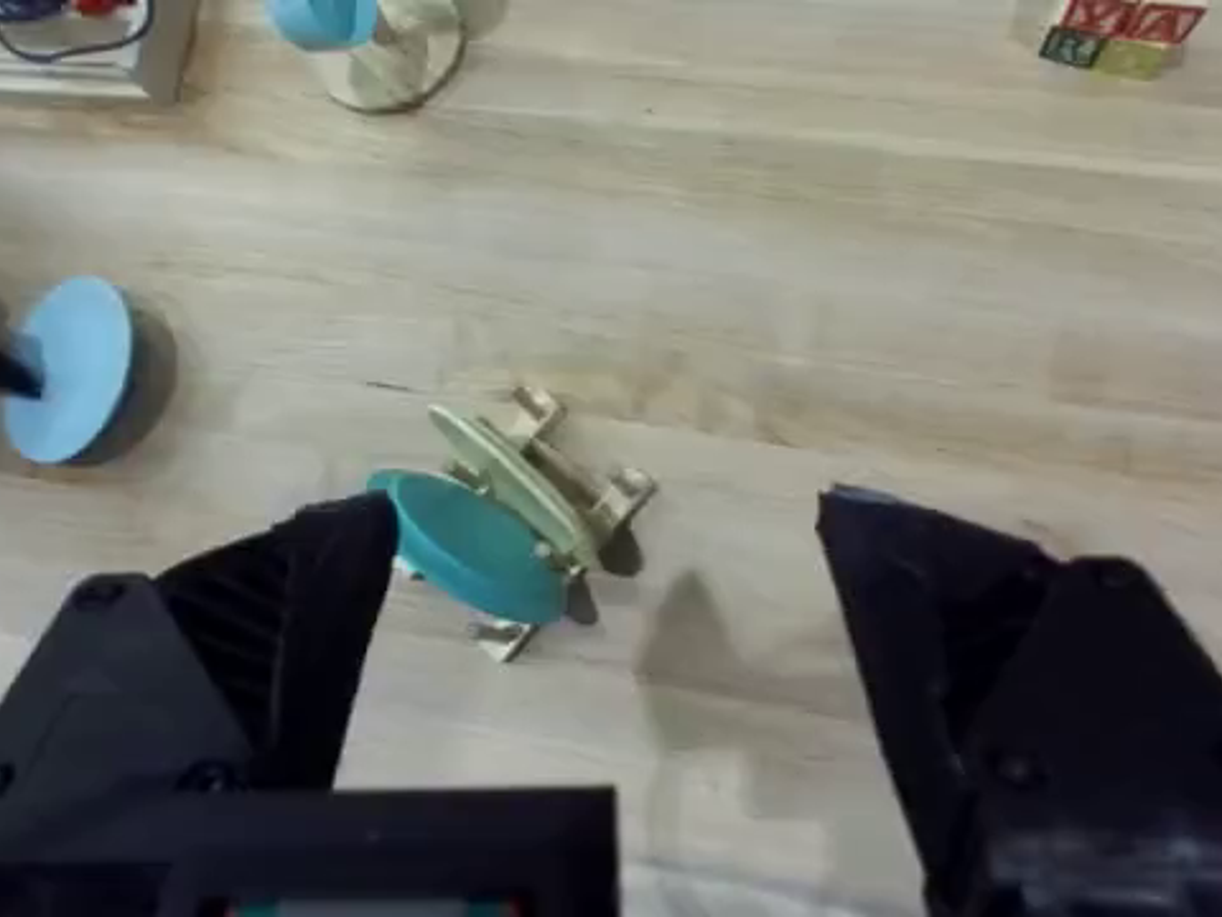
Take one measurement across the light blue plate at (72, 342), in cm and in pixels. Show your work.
True size ≈ 11.6 cm
Edge pixels: (58, 462), (82, 278)
Size in the image = sqrt((82 - 58)^2 + (462 - 278)^2) = 186 px
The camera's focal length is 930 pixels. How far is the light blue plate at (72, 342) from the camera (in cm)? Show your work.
Distance from the camera = focal length * true size / size in the image = 930 * 11.6 / 186 = 58.0 cm
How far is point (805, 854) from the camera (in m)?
0.462
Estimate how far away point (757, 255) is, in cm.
53.4
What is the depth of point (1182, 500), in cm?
47.3
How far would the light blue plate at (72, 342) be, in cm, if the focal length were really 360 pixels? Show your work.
Distance from the camera = focal length * true size / size in the image = 360 * 11.6 / 186 = 22.5 cm
